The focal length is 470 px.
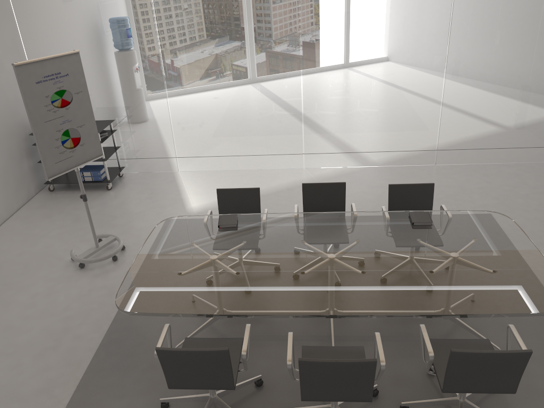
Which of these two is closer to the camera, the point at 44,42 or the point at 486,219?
the point at 486,219

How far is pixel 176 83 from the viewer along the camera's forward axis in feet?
21.2

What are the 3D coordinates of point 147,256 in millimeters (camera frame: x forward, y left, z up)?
(3688, 971, -410)

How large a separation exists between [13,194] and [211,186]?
101 inches

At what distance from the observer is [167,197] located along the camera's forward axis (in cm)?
631

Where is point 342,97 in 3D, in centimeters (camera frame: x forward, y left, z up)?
(641, -96, 145)

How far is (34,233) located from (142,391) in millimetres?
3078

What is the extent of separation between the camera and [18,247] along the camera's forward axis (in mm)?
5352

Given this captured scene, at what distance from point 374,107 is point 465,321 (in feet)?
11.3

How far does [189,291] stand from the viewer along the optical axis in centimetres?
326

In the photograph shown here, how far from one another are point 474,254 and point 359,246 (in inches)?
32.5

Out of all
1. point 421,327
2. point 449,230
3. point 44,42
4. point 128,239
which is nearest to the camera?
point 421,327

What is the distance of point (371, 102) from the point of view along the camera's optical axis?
253 inches

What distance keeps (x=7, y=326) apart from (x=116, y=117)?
3499 millimetres

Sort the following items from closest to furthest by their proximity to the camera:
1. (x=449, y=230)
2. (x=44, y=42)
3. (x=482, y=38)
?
(x=449, y=230)
(x=482, y=38)
(x=44, y=42)

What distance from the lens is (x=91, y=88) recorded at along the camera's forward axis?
21.6 ft

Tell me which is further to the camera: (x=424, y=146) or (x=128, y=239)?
(x=424, y=146)

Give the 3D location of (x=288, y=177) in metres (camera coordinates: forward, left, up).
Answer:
(6.68, -0.23, 0.38)

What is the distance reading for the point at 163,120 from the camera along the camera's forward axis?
673 cm

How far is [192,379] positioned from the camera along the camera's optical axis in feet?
9.22

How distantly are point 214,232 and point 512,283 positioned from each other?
226 cm

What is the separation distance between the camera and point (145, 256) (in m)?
3.69

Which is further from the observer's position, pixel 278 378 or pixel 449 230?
pixel 449 230
